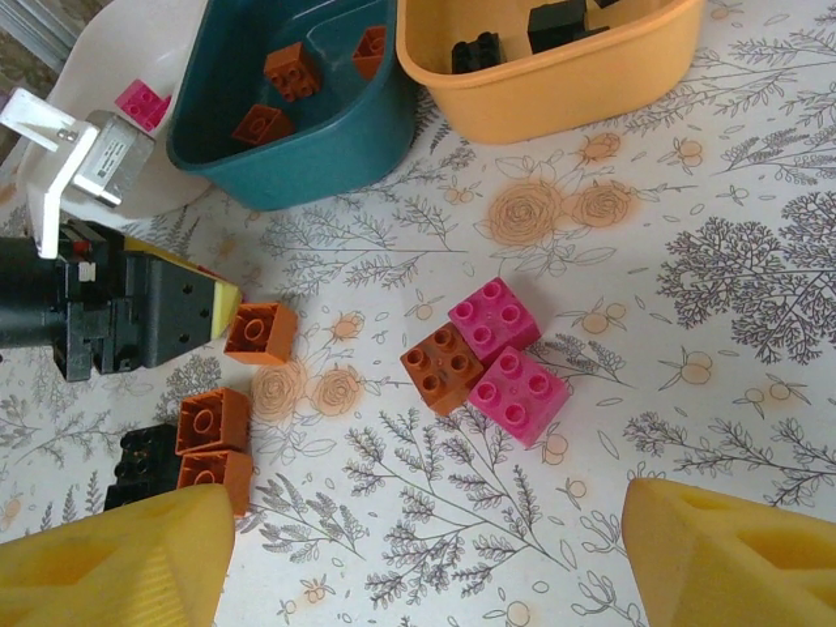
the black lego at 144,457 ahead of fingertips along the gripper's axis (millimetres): 155
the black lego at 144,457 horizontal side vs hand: left
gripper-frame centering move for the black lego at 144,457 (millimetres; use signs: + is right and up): (-156, -122)
